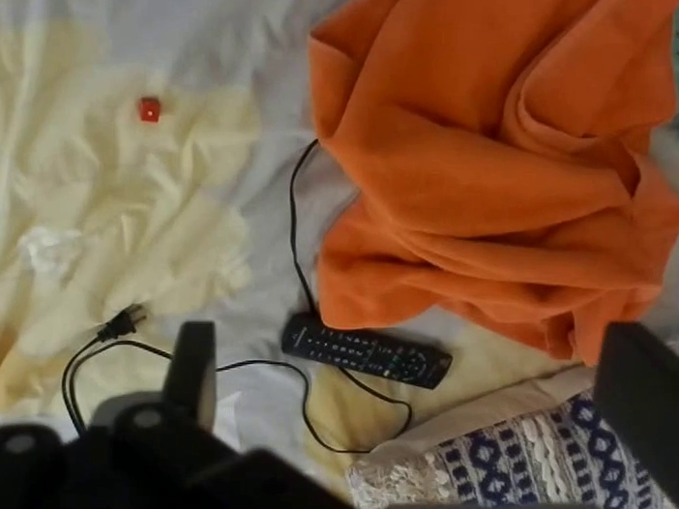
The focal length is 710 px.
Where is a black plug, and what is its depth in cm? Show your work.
Position in the image: (130, 317)
Endpoints: (97, 341), (143, 311)
Size in pixels = √((143 − 97)² + (341 − 311)²) = 55 px
Actual size ≈ 5.4 cm
Distance = focal length × actual size ÷ size in pixels = 710 × 5.4 ÷ 55 = 69.7 cm
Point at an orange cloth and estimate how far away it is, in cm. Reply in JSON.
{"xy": [495, 100], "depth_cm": 62.3}
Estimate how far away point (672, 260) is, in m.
0.83
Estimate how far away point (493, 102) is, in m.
0.62
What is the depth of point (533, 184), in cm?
62.8
